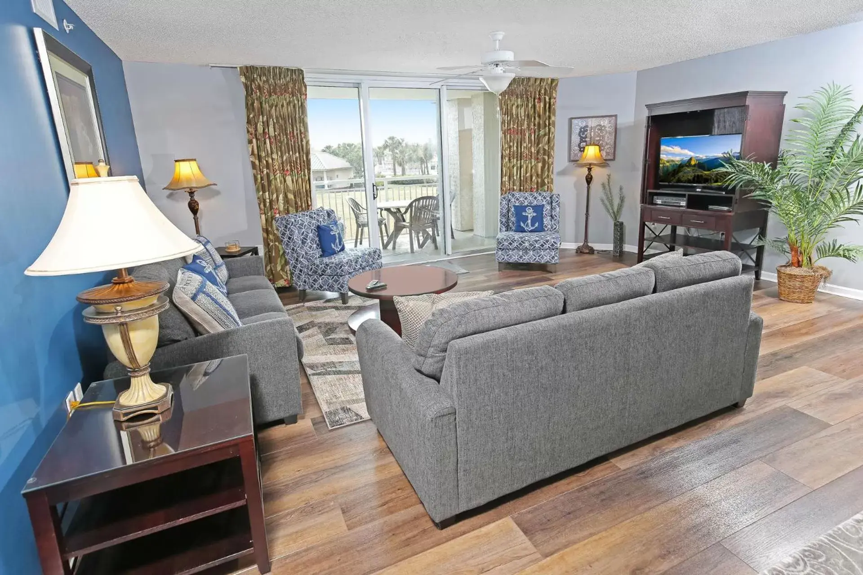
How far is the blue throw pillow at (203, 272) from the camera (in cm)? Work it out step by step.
Opposite edges: (183, 267), (227, 295)
Actual span ≈ 32.1 cm
Apparent span = √((227 - 183)² + (295 - 267)²) = 52 px
Focal length ≈ 480 px
Distance = focal length · actual span / apparent span = 480 · 32.1 / 52 = 296.3 cm
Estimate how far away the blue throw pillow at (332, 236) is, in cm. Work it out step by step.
Opposite edges: (328, 222), (334, 255)
Actual span ≈ 33.8 cm
Apparent span = √((334 - 328)² + (255 - 222)²) = 34 px
Distance = focal length · actual span / apparent span = 480 · 33.8 / 34 = 477.2 cm
